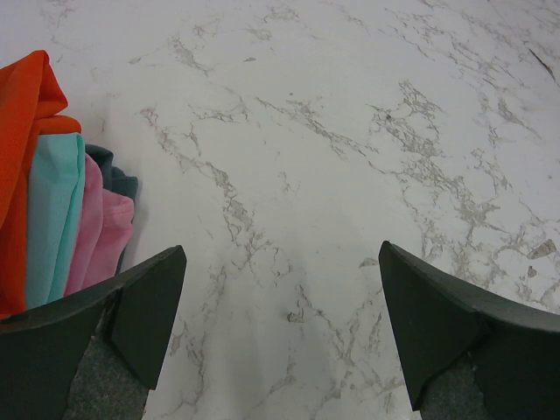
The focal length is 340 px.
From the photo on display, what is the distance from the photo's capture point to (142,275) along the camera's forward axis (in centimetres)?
10.6

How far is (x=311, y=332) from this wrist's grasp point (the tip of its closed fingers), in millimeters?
82

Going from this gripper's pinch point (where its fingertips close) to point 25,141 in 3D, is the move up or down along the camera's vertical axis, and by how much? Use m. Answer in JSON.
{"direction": "up", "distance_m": 0.053}

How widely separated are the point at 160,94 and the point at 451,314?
0.298 metres

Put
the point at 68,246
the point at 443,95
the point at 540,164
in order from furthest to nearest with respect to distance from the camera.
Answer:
the point at 443,95 > the point at 540,164 > the point at 68,246

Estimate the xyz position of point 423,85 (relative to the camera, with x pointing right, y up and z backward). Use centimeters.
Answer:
(13.1, 12.0, -32.4)

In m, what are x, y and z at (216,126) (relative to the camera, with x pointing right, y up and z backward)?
(-0.058, 0.071, -0.289)

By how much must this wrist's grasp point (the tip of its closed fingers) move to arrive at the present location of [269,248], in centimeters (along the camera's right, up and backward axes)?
(-0.9, -0.7, -8.5)

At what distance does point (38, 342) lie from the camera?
6.1cm

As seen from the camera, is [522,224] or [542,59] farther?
[542,59]

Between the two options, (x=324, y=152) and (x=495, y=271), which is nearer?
(x=495, y=271)

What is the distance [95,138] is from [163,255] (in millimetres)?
199

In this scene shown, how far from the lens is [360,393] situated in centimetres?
19.1

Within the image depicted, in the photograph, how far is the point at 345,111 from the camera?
30.2 centimetres

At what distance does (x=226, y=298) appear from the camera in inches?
8.49

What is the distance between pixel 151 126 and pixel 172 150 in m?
0.034

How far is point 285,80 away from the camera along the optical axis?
0.320 m

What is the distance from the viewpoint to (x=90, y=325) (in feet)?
0.253

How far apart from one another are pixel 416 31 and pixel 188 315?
363 mm

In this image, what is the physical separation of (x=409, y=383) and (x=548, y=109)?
319mm

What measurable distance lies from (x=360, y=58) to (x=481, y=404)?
1.088 feet

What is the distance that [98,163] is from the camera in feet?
0.747

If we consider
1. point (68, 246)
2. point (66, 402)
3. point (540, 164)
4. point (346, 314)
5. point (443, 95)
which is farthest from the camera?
point (443, 95)

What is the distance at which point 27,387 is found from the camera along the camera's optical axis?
0.060m

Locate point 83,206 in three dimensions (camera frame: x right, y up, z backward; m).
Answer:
(-0.114, 0.002, -0.193)

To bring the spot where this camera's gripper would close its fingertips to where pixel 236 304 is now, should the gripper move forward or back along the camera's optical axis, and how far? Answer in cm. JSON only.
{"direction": "forward", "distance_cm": 6.5}

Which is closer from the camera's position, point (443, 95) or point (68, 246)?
point (68, 246)
